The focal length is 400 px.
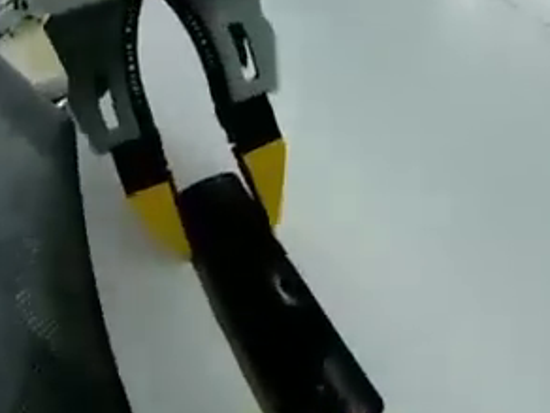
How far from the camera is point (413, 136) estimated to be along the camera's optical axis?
0.25m

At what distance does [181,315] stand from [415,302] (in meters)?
0.11

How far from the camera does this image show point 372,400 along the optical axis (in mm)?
128

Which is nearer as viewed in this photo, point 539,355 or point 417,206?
point 539,355

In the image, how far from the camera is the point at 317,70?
1.035 feet

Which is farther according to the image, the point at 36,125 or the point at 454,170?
the point at 36,125

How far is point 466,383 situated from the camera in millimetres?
142

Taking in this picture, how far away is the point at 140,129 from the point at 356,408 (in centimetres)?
13.8

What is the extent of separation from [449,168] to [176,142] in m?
0.18

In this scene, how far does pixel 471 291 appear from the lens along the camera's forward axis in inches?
6.72

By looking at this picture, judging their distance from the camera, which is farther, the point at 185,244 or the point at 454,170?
the point at 454,170

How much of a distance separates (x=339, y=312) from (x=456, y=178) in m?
0.11

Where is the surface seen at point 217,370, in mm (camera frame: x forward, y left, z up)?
(162, 27, -71)

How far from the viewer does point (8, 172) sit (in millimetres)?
215

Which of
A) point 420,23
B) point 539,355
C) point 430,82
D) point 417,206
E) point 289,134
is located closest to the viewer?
point 539,355

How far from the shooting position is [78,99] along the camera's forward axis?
146 millimetres

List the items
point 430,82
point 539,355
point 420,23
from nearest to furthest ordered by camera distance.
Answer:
1. point 539,355
2. point 430,82
3. point 420,23

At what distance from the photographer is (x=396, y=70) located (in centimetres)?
30.8

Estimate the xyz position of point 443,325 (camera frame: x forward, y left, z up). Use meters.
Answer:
(0.162, -0.075, -0.054)

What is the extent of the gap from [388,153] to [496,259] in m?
0.10

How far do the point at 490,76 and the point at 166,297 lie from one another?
0.31 m

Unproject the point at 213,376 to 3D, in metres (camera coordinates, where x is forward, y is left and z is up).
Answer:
(0.160, 0.028, -0.073)

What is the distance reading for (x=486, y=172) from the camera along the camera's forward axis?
0.725 feet
